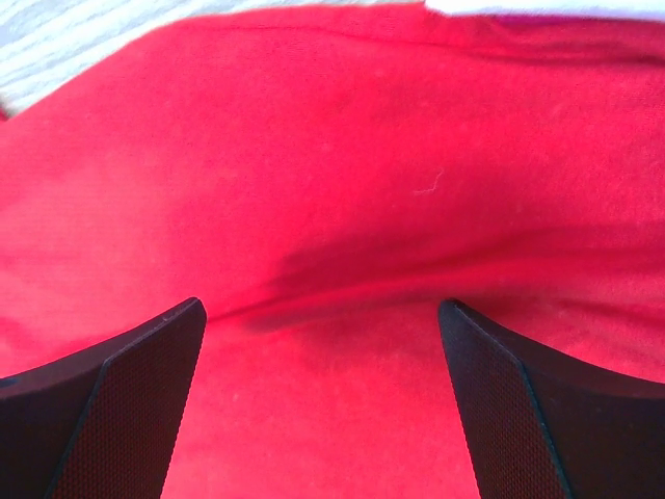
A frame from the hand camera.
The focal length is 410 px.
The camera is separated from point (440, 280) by 5.9 in.
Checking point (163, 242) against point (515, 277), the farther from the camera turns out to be point (163, 242).
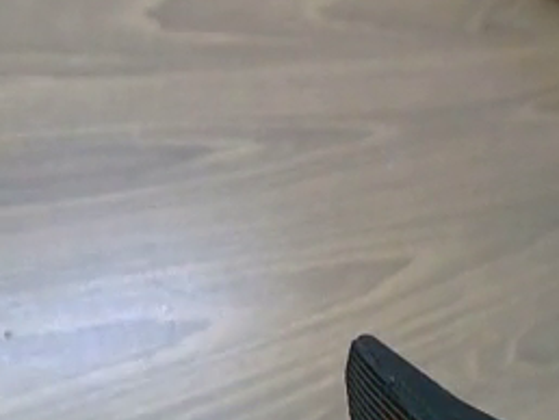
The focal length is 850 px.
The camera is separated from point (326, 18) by 18.9 in.
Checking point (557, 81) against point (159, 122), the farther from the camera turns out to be point (557, 81).
